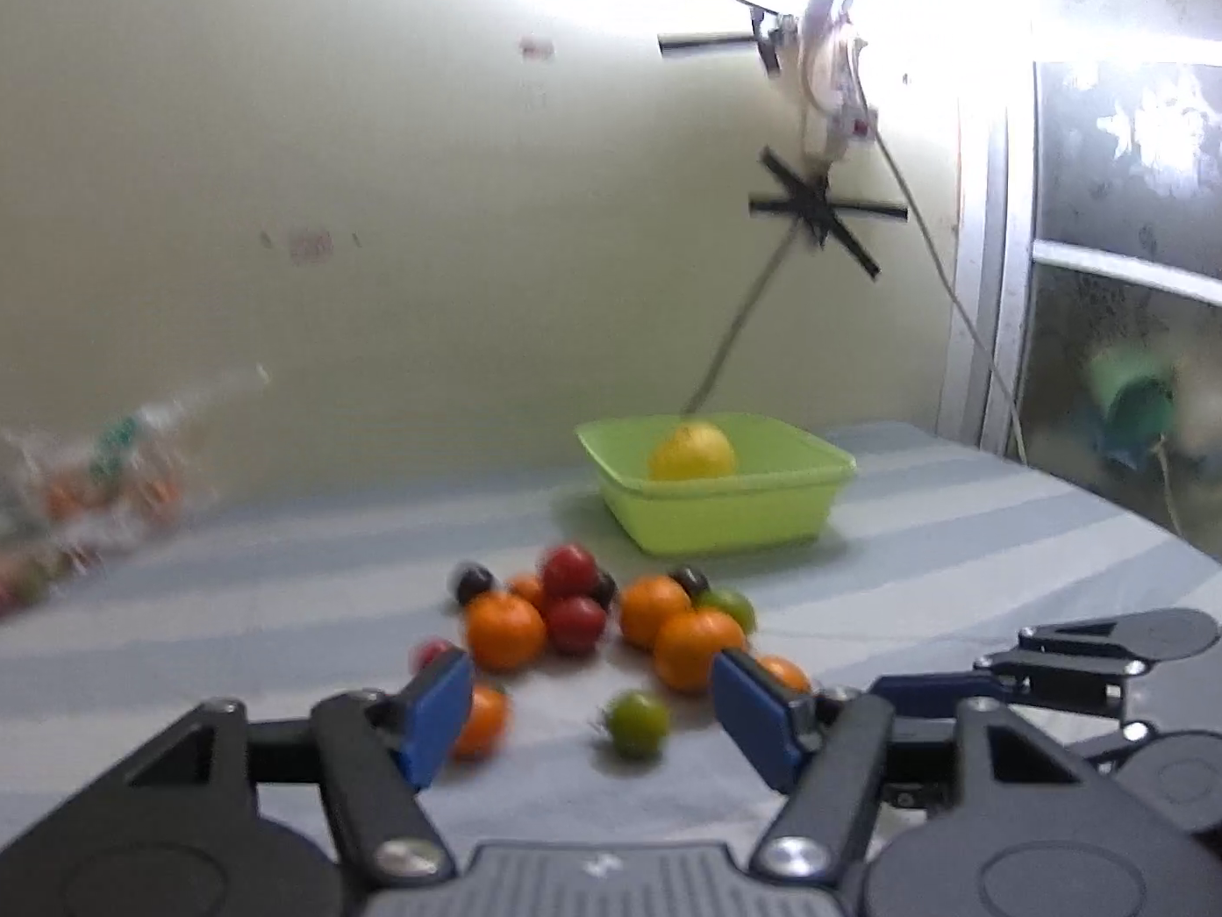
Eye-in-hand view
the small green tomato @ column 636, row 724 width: 2.6 centimeters
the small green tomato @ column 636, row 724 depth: 24.5 centimeters
